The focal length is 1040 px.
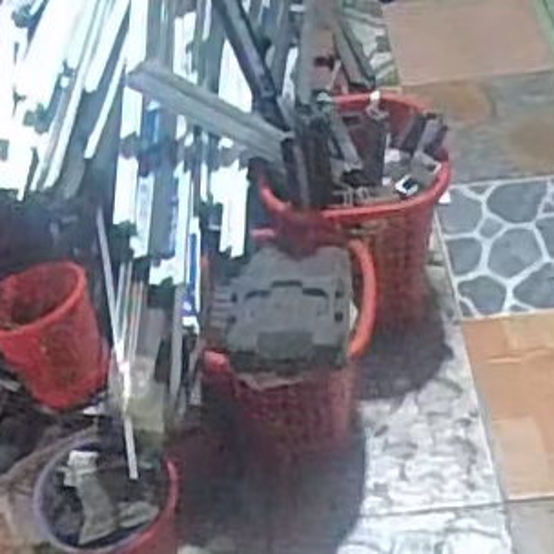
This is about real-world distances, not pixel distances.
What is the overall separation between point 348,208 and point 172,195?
287mm

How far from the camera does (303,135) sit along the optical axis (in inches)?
65.70

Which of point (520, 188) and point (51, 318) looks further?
point (520, 188)

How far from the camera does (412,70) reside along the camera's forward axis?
2.616 metres

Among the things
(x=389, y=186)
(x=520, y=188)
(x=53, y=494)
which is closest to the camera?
(x=53, y=494)

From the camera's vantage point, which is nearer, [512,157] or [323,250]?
[323,250]

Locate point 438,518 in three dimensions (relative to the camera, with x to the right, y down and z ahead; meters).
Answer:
(0.271, 0.404, 1.766)

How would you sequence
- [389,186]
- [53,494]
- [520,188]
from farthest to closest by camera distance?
[520,188] → [389,186] → [53,494]

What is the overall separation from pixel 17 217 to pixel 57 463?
379 mm

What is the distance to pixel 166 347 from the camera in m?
1.570

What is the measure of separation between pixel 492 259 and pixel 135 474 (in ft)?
3.122

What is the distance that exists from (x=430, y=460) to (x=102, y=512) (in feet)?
1.973

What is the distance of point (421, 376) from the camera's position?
2.033m

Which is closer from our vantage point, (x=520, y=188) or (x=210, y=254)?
(x=210, y=254)

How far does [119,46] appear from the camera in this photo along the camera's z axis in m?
1.696

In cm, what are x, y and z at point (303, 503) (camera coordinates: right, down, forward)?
(4.5, 37.7, 176.0)

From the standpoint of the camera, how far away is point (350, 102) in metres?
1.814

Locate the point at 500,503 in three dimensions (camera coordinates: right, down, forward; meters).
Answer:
(0.379, 0.384, 1.780)

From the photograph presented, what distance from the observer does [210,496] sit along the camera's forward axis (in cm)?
170.5

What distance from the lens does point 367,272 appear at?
1.631 meters

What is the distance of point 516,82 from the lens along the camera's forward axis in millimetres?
2614

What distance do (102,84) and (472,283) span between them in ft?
2.844

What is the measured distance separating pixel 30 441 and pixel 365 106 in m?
0.783
